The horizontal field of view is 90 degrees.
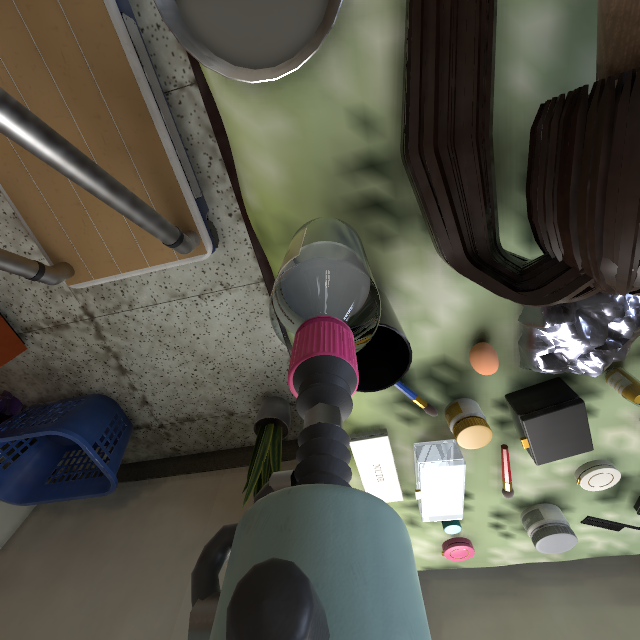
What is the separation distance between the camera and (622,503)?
2.229ft

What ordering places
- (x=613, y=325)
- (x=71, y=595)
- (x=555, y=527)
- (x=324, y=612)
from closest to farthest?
(x=324, y=612) < (x=613, y=325) < (x=555, y=527) < (x=71, y=595)

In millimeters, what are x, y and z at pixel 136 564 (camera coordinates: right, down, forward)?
(-684, 911, 1187)

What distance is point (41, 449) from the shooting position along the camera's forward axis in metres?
1.525

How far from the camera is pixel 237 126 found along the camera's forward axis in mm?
373

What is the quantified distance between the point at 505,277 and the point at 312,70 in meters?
0.307

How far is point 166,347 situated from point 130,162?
2.302 ft

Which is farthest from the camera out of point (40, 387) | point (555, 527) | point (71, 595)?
point (40, 387)

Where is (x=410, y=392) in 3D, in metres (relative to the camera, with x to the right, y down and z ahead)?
(0.151, 0.121, 0.532)

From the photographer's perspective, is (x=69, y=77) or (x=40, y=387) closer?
(x=69, y=77)

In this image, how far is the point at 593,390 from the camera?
1.755 feet

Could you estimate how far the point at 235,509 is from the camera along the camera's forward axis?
128.7cm

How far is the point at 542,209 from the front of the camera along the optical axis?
31.0cm

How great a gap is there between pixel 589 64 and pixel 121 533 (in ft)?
6.115

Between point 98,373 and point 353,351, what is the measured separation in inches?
61.88

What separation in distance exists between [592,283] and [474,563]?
2.772ft

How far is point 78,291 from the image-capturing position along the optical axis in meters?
1.173

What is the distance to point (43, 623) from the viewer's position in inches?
42.79

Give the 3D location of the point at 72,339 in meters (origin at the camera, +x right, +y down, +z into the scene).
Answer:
(-0.992, 0.078, 1.277)

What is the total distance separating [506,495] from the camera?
2.135 feet

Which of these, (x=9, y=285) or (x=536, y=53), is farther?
(x=9, y=285)

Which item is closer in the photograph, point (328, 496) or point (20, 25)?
point (328, 496)

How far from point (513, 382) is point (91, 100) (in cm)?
110.3
